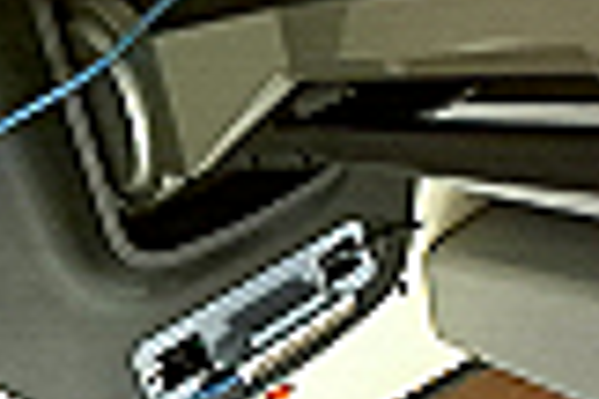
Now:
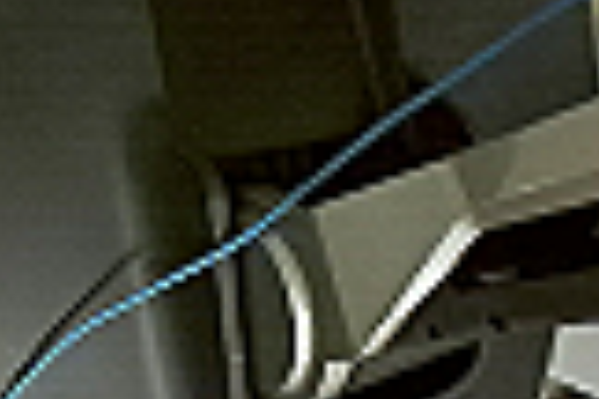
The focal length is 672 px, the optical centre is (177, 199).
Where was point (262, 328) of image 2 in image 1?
[111, 130]
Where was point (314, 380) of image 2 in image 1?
[162, 164]
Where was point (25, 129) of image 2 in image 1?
out of view
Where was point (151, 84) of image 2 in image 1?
out of view
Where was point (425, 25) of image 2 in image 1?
out of view
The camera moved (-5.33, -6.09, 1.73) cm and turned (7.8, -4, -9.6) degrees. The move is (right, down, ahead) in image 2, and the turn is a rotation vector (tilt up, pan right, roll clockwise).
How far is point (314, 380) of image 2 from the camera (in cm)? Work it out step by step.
In image 1: (162, 164)
Lens distortion: small
Without the rotation = (162, 164) rotated by (-7.8, 4, 9.6) degrees = (207, 257)
Shift in y = 257 - 380 = -123 px
Pixels from centre = 257 - 199 = 58 px
Depth = (focal length × move down - pixels from centre × move ahead) / shift = (672 × (-6.09) - 58 × 1.73) / (-123) = (-4092.48 - 100.34) / (-123) = -4192.82 / (-123) = 34.1 cm
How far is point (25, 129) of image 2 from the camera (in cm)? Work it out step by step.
In image 1: out of view, so can't triangulate
Estimated depth ≈ 35.9 cm
